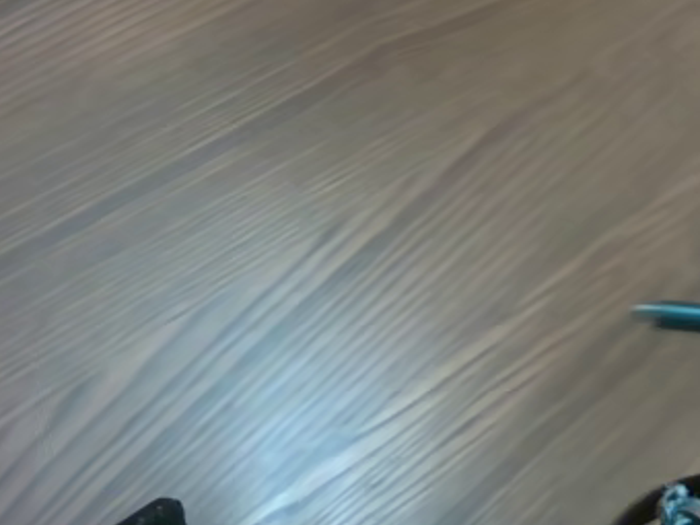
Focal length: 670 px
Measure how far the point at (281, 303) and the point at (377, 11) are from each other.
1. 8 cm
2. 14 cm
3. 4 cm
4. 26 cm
4
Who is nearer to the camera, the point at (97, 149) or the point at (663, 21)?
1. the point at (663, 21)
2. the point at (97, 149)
2
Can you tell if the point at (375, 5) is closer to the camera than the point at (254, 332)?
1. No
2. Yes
1
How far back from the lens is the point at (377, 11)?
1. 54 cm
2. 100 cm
1
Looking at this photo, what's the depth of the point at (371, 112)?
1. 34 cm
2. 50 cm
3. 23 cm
2
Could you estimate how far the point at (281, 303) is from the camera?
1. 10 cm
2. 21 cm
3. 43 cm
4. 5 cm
3
